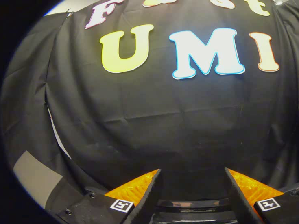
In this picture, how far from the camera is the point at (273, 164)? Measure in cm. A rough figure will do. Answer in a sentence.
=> Its depth is about 54 cm.
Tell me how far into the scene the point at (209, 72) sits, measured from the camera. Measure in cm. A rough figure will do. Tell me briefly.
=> 60 cm.
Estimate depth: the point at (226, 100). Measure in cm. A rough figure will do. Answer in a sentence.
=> I'd say 60 cm.
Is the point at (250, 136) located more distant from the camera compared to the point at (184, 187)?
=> No.
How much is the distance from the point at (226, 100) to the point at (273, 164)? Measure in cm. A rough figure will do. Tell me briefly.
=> Straight line: 66 cm.
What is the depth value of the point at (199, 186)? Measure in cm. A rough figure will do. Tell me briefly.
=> Estimated at 72 cm.
